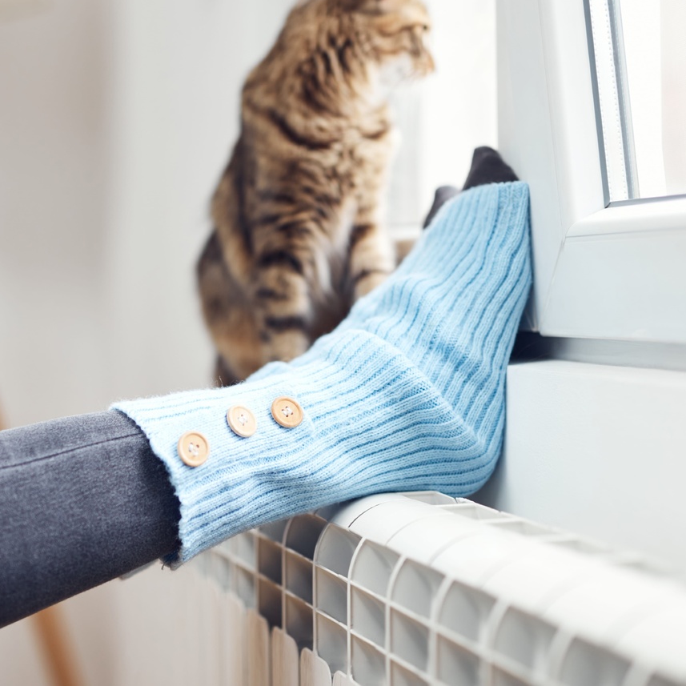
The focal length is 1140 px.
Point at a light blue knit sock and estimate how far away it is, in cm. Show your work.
Location: (365, 387)
Opposite edges: (173, 559), (527, 270)
Size in pixels = √((527 − 173)² + (559 − 270)²) = 457 px
True size ≈ 31.1 cm
Distance = focal length × true size / size in pixels = 1140 × 31.1 / 457 = 77.6 cm
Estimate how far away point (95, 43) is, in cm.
200.9
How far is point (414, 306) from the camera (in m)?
0.82
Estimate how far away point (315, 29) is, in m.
1.14
